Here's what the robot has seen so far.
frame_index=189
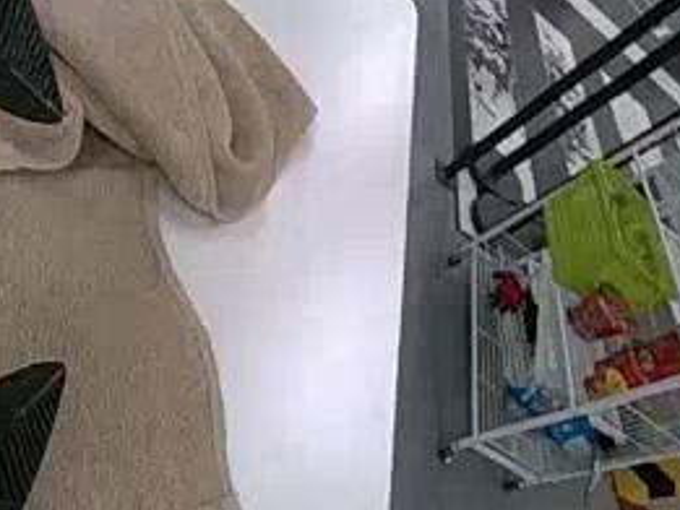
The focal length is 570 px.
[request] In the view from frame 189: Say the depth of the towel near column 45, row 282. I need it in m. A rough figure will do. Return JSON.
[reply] {"answer_m": 0.3}
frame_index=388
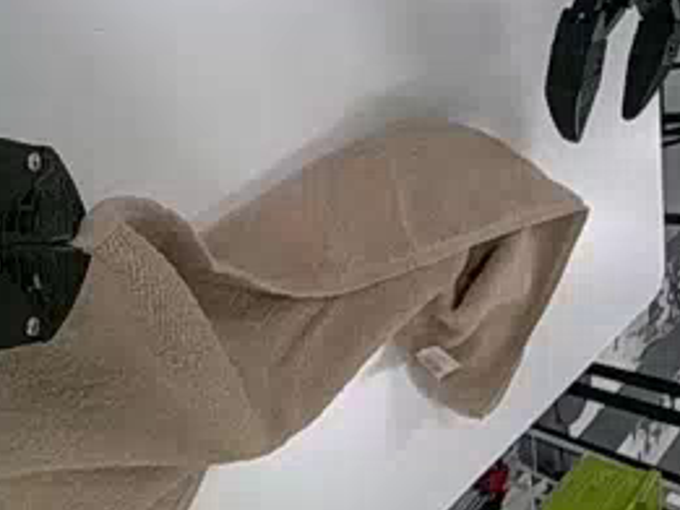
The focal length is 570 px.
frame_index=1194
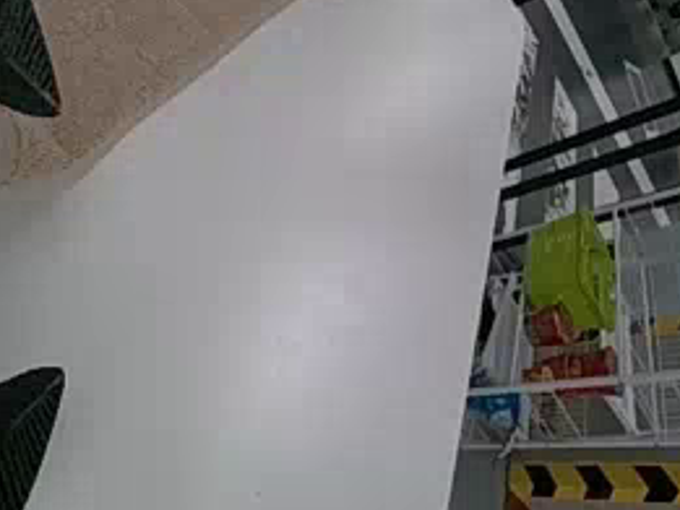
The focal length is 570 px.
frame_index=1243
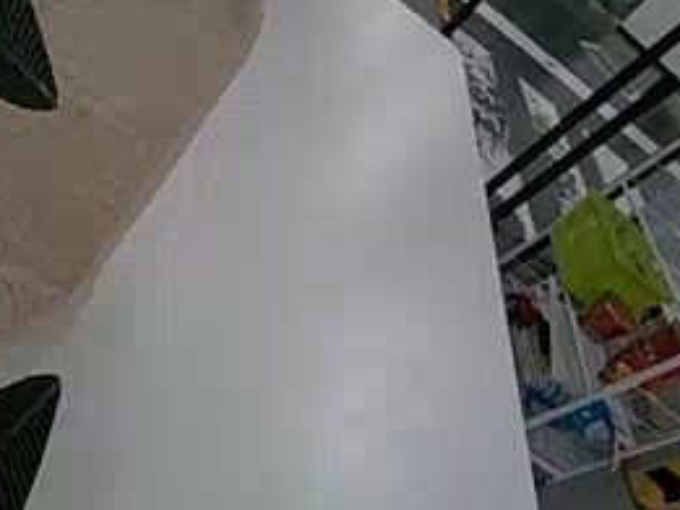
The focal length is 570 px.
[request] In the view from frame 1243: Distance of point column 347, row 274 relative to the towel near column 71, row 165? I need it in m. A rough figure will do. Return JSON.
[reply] {"answer_m": 0.2}
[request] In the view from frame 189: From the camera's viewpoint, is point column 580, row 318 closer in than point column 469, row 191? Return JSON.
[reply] {"answer": true}
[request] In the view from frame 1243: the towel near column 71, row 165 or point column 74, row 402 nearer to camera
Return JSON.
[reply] {"answer": "point column 74, row 402"}
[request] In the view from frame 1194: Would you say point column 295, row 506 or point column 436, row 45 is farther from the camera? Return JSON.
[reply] {"answer": "point column 436, row 45"}
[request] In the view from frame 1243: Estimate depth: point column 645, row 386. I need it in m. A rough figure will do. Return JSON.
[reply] {"answer_m": 1.6}
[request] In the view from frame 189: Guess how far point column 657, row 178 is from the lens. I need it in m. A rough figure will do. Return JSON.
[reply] {"answer_m": 2.4}
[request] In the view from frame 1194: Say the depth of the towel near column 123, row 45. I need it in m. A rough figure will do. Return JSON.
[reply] {"answer_m": 0.3}
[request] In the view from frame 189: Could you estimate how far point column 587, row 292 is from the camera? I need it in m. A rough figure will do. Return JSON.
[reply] {"answer_m": 1.5}
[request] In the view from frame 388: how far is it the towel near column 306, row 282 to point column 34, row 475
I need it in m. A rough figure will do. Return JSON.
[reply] {"answer_m": 0.2}
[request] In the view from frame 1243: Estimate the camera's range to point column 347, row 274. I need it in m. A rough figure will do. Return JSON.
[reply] {"answer_m": 0.4}
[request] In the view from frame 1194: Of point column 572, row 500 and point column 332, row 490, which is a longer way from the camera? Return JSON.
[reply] {"answer": "point column 572, row 500"}
